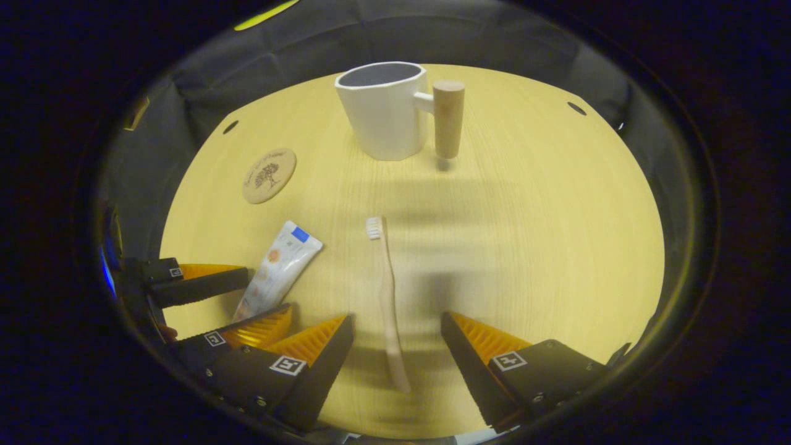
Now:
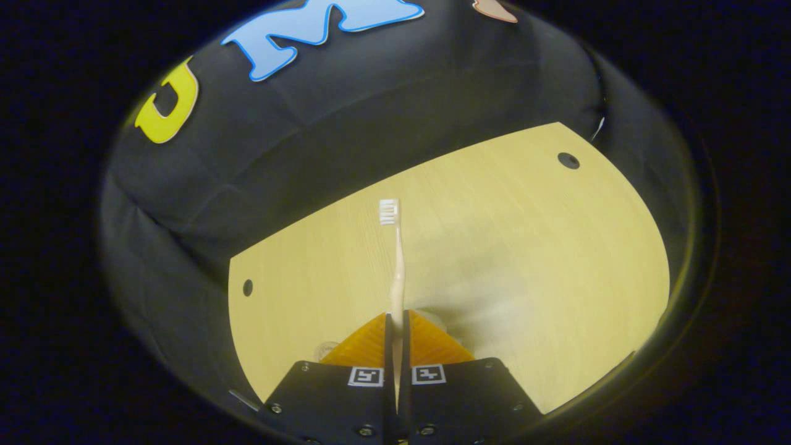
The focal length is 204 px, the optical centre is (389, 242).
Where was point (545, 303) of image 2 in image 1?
[533, 157]
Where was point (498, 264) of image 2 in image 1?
[485, 116]
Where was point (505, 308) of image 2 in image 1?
[487, 141]
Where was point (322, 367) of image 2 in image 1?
on the gripper
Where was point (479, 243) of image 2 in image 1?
[471, 102]
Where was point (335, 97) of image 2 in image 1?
[395, 10]
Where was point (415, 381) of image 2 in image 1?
on the gripper
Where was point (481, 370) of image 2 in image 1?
on the gripper
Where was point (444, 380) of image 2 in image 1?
on the gripper
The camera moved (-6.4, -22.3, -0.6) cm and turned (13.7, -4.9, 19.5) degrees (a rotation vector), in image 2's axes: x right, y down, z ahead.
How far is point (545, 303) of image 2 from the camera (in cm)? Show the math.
In image 1: (533, 157)
Lens distortion: too large to triangulate
Depth ≈ 20.7 cm
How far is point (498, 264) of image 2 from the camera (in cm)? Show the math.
In image 1: (485, 116)
Lens distortion: too large to triangulate
Depth ≈ 26.0 cm
